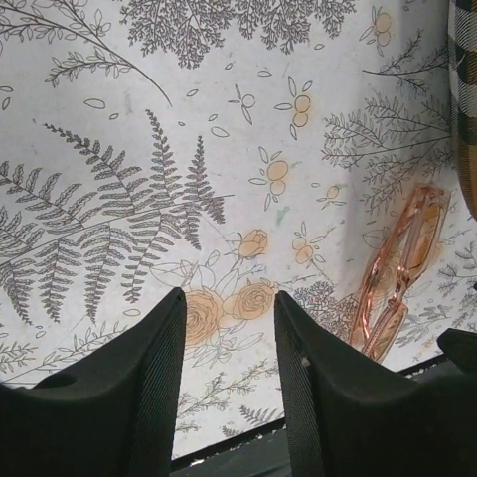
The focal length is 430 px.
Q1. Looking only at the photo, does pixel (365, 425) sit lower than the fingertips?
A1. yes

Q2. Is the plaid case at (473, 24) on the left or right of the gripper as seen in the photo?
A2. right

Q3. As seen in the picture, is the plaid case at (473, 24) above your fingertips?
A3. yes

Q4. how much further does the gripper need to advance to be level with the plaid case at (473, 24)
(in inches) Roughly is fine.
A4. roughly 5 inches

